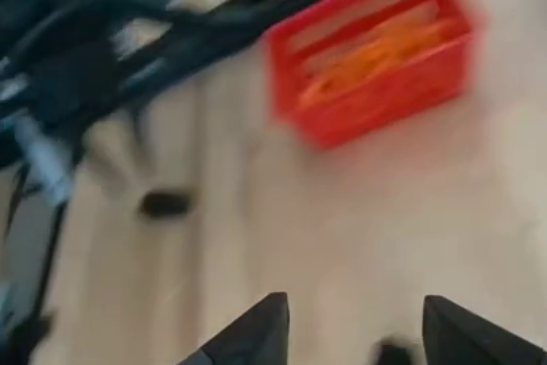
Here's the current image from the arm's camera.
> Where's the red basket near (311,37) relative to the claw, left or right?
Left
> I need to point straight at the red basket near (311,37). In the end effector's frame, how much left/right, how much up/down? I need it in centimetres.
Left 1.8 cm, up 8.6 cm
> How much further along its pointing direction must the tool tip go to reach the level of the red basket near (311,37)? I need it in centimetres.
Approx. 32.2 cm
